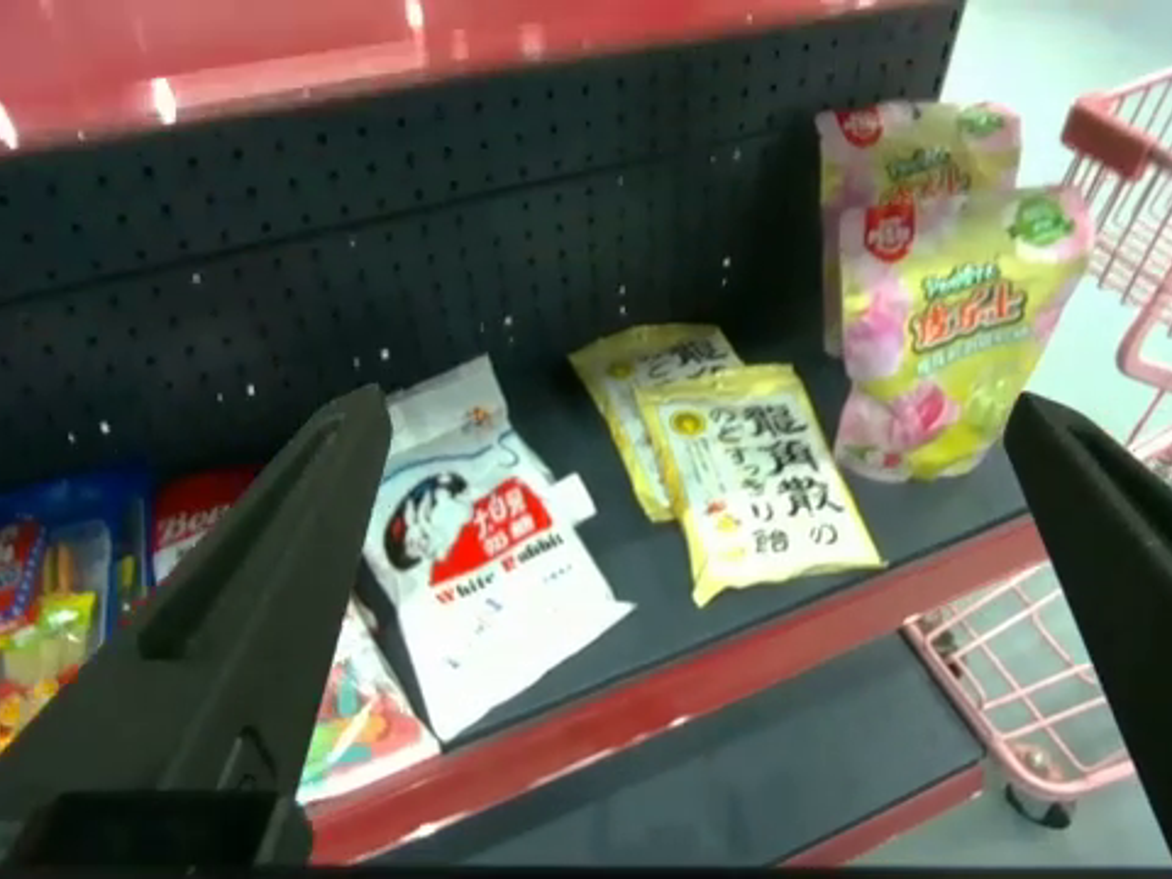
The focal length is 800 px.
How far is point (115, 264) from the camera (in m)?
0.478
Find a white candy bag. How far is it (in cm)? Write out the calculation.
Location: (474, 550)
Endpoints: (384, 588), (563, 493)
Size in pixels = sqrt((563 - 384)^2 + (588 - 493)^2) = 203 px
Real size ≈ 12.5 cm
Depth = focal length * real size / size in pixels = 800 * 12.5 / 203 = 49.3 cm
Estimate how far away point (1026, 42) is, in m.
2.703
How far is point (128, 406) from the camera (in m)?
0.538
